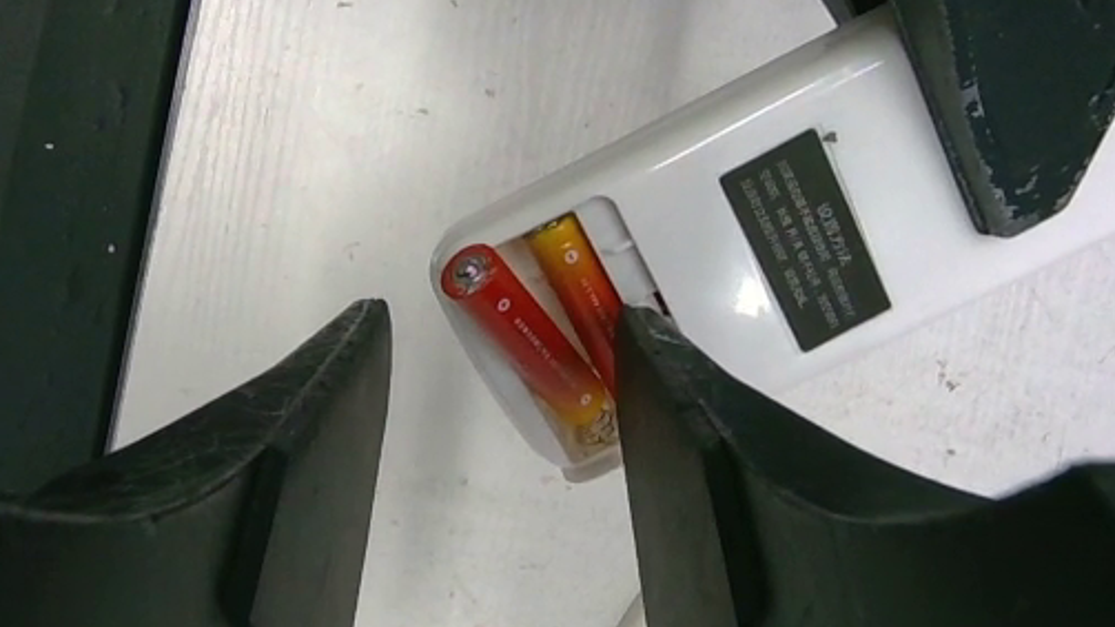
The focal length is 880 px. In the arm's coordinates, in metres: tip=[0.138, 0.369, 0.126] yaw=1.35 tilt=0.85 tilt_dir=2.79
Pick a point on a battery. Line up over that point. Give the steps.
Battery: at (568, 260)
Spot straight below the gripper: (499, 328)
Gap right in the picture ≈ 0.011 m
Gap up in the picture ≈ 0.012 m
Picture right, in the arm's axes = (cos(yaw), sin(yaw)) = (cos(1.35), sin(1.35)) = (0.219, 0.976)
Picture up, in the arm's axes = (-sin(yaw), cos(yaw)) = (-0.976, 0.219)
Move = gap right × picture right + gap up × picture up = 0.011 × (0.219, 0.976) + 0.012 × (-0.976, 0.219) = (-0.009, 0.013) m
Goal = tip + move = (0.138, 0.369) + (-0.009, 0.013) = (0.129, 0.382) m
Distance to move = √((-0.009)² + 0.013²) = 0.016 m
Already lined up (within 0.02 m)? 0.016 < 0.02, so yes
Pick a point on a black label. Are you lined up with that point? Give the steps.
Black label: at (783, 193)
Spot straight below the gripper: (499, 328)
Gap right in the picture ≈ 0.046 m
Gap up in the picture ≈ 0.024 m
Picture right, in the arm's axes = (cos(yaw), sin(yaw)) = (cos(1.35), sin(1.35)) = (0.219, 0.976)
Picture up, in the arm's axes = (-sin(yaw), cos(yaw)) = (-0.976, 0.219)
Move = gap right × picture right + gap up × picture up = 0.046 × (0.219, 0.976) + 0.024 × (-0.976, 0.219) = (-0.013, 0.050) m
Goal = tip + move = (0.138, 0.369) + (-0.013, 0.050) = (0.125, 0.419) m
Distance to move = √((-0.013)² + 0.050²) = 0.052 m
Lined up (within 0.02 m)? 0.052 ≥ 0.02, so no
